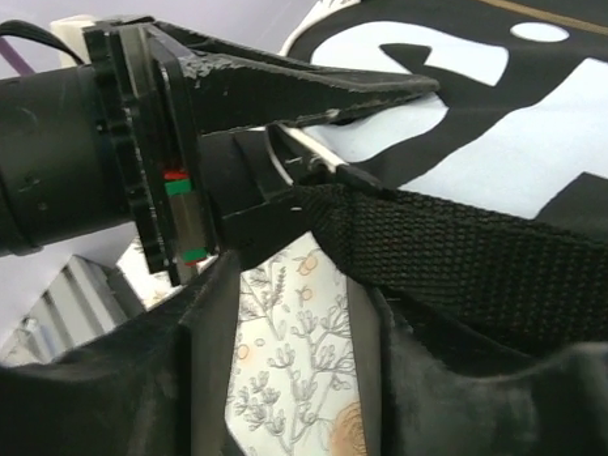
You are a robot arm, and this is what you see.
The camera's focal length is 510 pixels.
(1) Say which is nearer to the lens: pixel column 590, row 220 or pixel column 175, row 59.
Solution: Pixel column 590, row 220
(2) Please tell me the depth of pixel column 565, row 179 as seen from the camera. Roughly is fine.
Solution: 117mm
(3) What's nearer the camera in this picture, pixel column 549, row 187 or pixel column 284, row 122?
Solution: Pixel column 549, row 187
